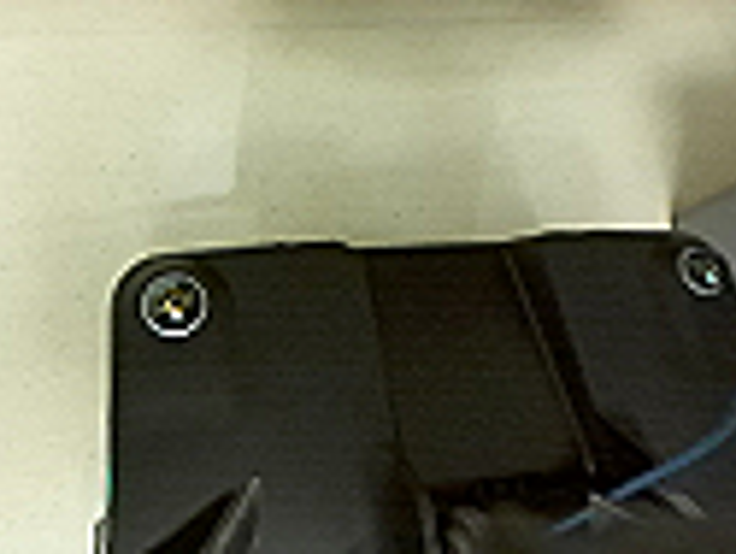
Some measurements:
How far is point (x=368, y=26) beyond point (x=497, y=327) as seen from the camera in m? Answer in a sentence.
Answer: It's 0.413 metres deeper.
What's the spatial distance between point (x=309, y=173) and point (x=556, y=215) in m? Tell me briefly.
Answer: About 0.435 metres, straight-line.
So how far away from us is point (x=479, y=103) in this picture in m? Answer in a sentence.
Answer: The depth is 0.976 metres.
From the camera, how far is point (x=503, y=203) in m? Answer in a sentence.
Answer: I'd say 0.925 metres.
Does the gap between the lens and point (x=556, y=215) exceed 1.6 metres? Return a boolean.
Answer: False
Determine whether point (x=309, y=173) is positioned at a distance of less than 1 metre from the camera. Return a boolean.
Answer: True
